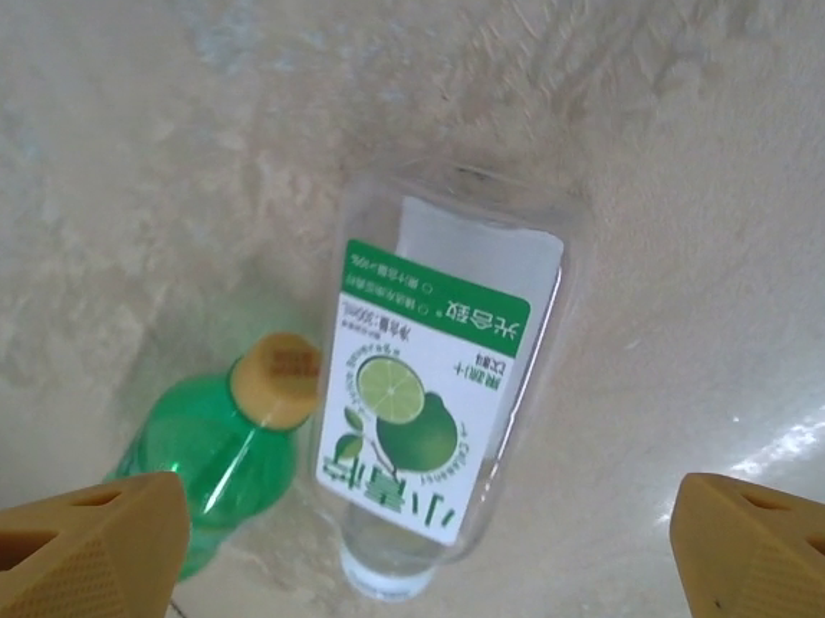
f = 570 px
When adding a border on one side to centre the green bottle located at x=200, y=464, which side gets the border, right or left? left
Measuring sideways from the green bottle located at x=200, y=464, which edge of the frame, right or left, could a ruler reach in the shortest distance? left
